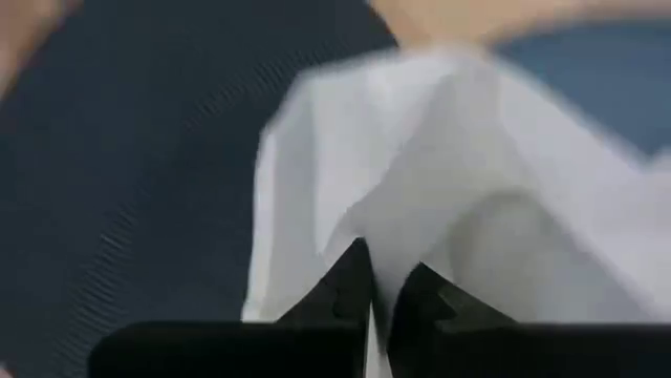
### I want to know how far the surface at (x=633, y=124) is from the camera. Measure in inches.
Depth: 8 inches.

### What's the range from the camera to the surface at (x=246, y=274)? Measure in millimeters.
Maybe 226 millimeters.

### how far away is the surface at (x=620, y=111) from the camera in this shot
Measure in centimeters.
Estimated at 19 centimeters.

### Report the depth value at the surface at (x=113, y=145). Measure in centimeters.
Maybe 27 centimeters.

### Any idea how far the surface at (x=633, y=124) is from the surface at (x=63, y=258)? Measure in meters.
They're about 0.39 meters apart.

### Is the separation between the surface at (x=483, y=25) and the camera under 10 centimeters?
No.

